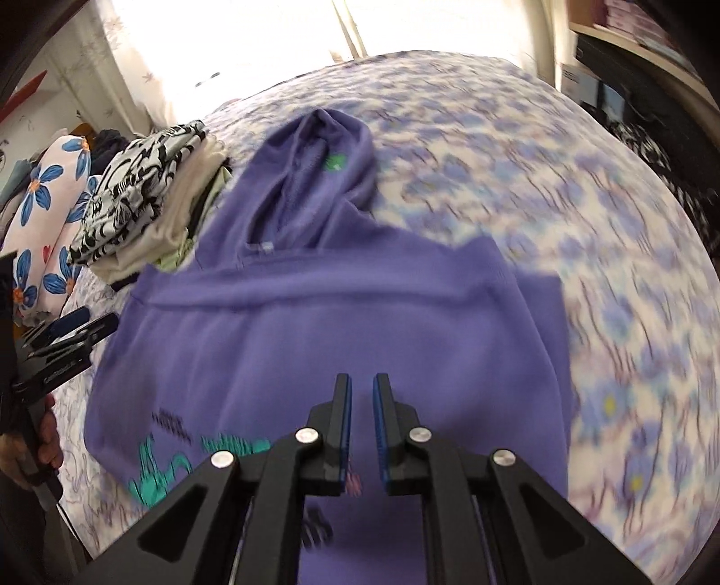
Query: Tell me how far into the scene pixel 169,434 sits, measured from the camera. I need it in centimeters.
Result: 17.7 cm
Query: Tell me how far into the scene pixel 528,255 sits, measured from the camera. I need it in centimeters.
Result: 22.3 cm
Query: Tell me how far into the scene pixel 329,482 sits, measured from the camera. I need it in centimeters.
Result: 6.4 cm
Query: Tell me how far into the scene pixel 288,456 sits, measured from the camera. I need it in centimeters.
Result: 6.7 cm
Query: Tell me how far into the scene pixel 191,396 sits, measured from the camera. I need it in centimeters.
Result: 18.7 cm
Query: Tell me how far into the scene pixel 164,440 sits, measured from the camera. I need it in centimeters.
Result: 17.7 cm
